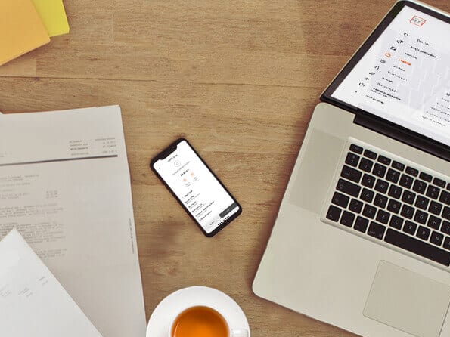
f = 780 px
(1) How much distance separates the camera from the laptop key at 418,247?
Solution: 109.5 centimeters
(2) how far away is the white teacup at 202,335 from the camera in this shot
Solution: 103.6 centimeters
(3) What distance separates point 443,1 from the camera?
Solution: 114.6 centimeters
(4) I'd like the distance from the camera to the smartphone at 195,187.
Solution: 109.5 centimeters
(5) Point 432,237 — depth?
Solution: 109.9 centimeters
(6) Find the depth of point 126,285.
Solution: 107.5 centimeters
